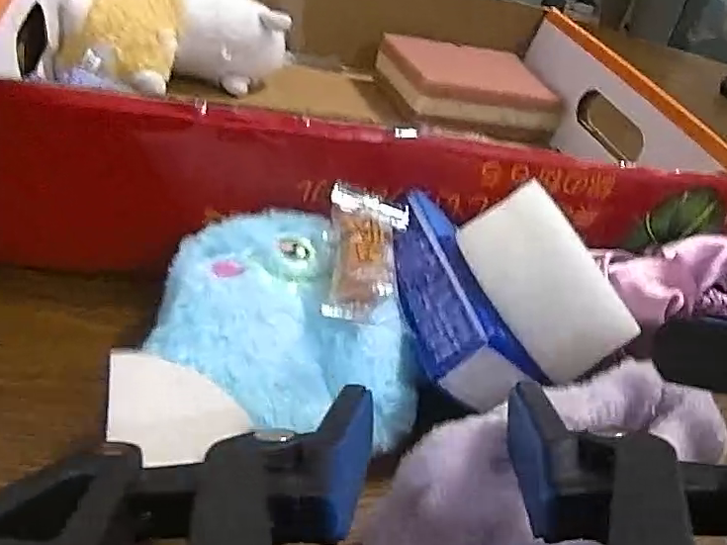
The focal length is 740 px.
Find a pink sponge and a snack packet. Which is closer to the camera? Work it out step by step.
Pink sponge: at (467, 82), depth ≈ 41.9 cm
Snack packet: at (360, 255), depth ≈ 21.8 cm
Depths: 21.8 < 41.9
Closer: snack packet
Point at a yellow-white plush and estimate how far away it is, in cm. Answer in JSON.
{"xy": [180, 28], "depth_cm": 35.0}
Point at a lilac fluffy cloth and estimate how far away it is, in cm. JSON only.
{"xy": [497, 512], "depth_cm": 15.0}
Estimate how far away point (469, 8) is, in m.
0.47
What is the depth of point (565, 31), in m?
0.47
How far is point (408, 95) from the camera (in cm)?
41.6
